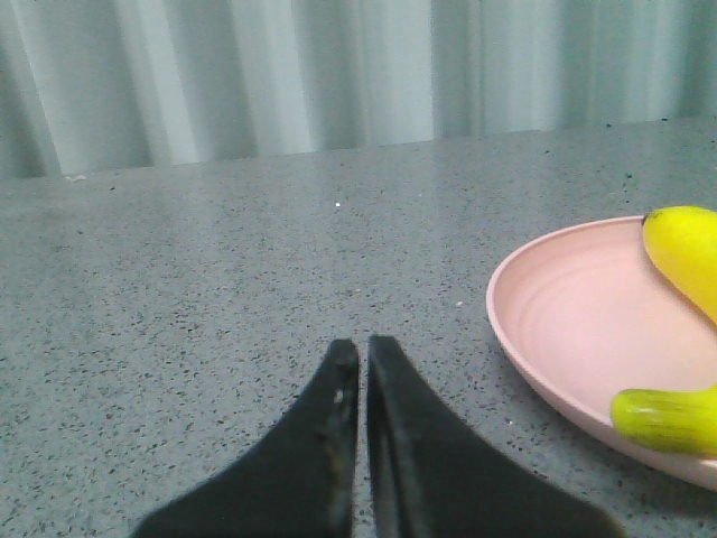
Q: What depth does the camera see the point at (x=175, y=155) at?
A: Roughly 716 mm from the viewpoint.
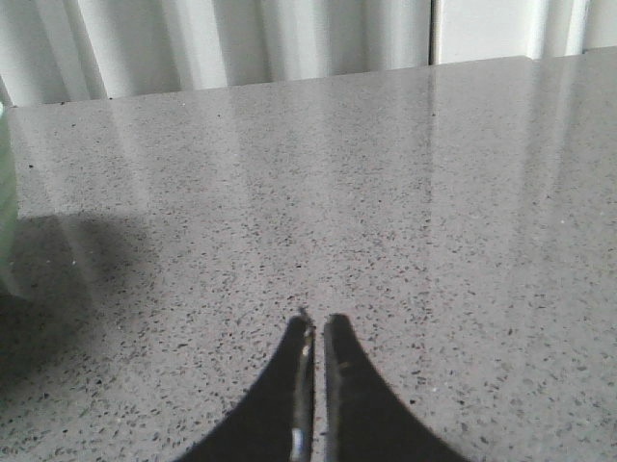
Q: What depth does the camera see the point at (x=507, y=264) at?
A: Roughly 244 mm from the viewpoint.
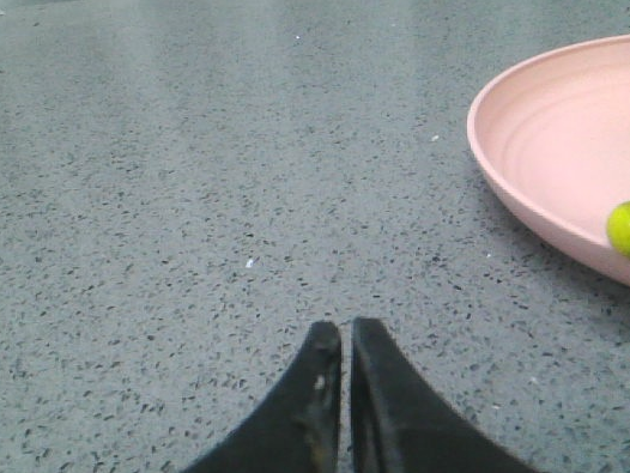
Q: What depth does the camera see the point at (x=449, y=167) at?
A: Roughly 269 mm from the viewpoint.
